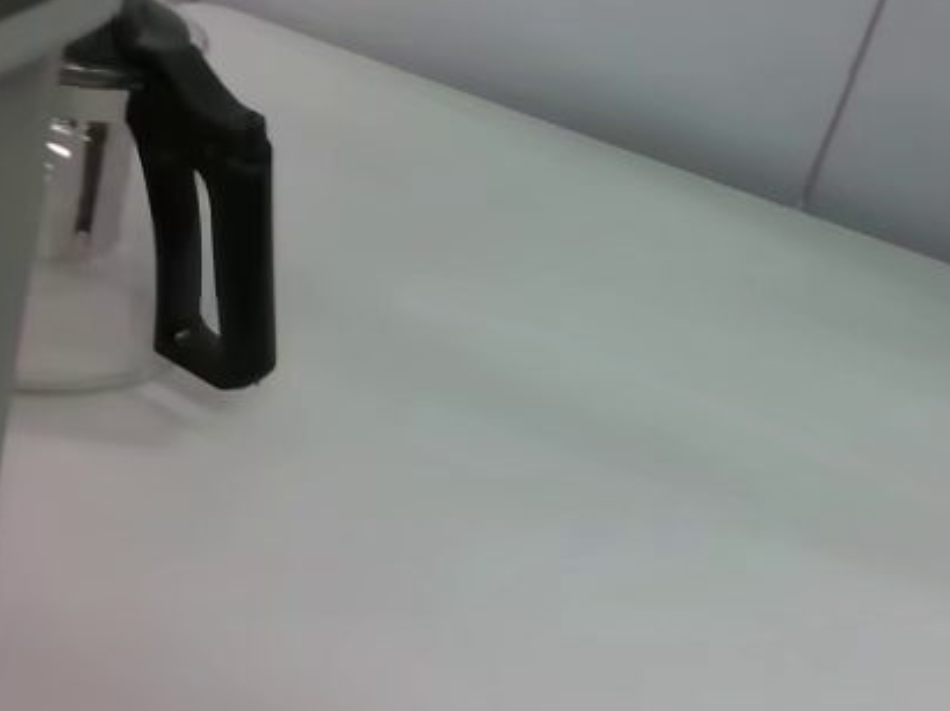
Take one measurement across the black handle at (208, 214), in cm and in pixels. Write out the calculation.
True span: about 11.6 cm
Edge pixels: (184, 30), (232, 388)
Span in pixels = sqrt((232 - 184)^2 + (388 - 30)^2) = 361 px
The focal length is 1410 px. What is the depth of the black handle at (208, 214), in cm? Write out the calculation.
Distance = focal length * true span / span in pixels = 1410 * 11.6 / 361 = 45.3 cm
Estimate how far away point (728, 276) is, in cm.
72.2
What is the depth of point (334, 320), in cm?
56.8
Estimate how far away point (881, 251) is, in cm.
81.5
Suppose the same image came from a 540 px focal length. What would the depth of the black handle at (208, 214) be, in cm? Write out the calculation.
Distance = focal length * true span / span in pixels = 540 * 11.6 / 361 = 17.4 cm
